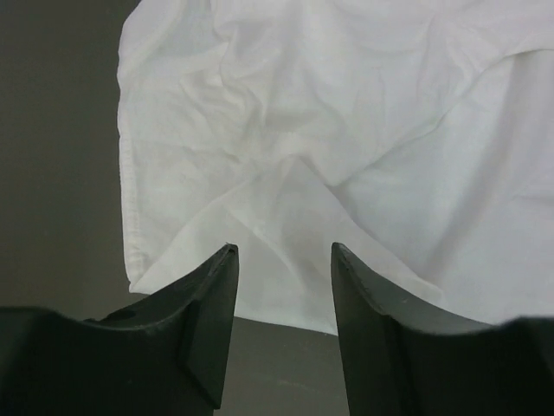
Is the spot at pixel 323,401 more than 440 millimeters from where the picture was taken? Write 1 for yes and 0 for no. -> 0
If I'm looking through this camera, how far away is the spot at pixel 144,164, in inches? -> 8.6 inches
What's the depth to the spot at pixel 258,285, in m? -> 0.205 meters
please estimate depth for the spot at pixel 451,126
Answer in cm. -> 18.8 centimeters
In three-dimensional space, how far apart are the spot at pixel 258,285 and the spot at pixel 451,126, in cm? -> 14.4 centimeters
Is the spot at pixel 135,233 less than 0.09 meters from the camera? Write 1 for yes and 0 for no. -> 0
